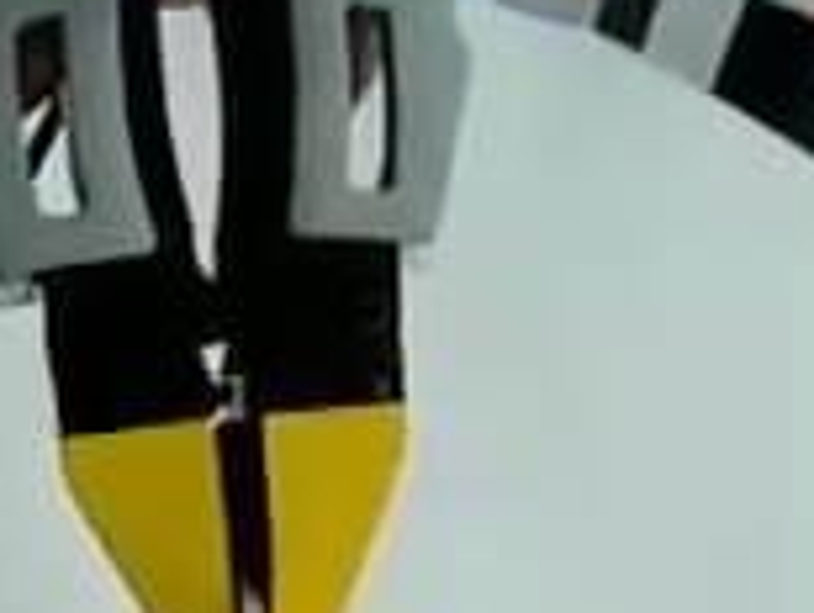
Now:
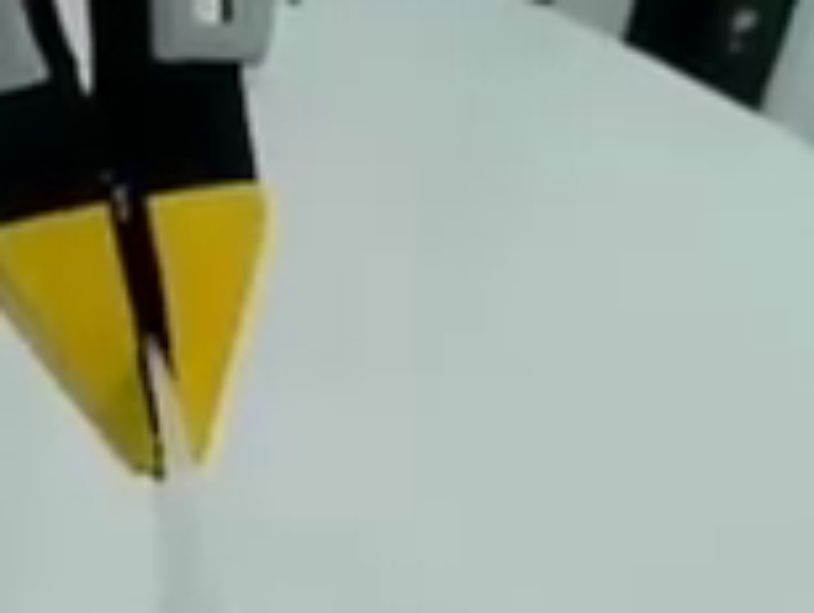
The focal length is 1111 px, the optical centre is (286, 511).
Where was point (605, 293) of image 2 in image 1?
[694, 375]
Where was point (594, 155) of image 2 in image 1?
[686, 221]
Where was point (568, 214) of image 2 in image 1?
[659, 285]
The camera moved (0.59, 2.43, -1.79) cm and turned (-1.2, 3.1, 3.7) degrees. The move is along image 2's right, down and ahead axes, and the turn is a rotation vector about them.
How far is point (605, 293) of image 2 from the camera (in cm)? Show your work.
Same point in image 1: (694, 375)
Lens distortion: too large to triangulate
Depth ~ 61.9 cm
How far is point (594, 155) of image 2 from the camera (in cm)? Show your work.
Same point in image 1: (686, 221)
Lens distortion: too large to triangulate
Depth ~ 87.9 cm
